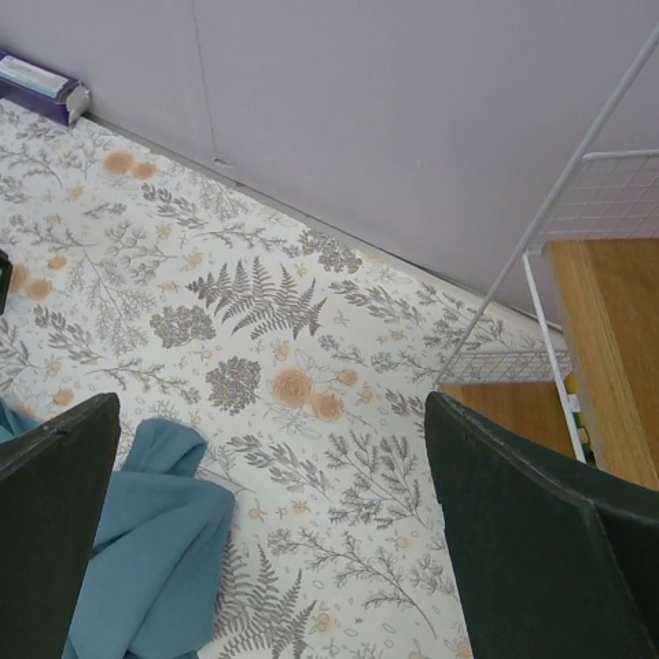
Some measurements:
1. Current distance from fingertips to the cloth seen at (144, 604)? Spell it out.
three hundred thirty-eight millimetres
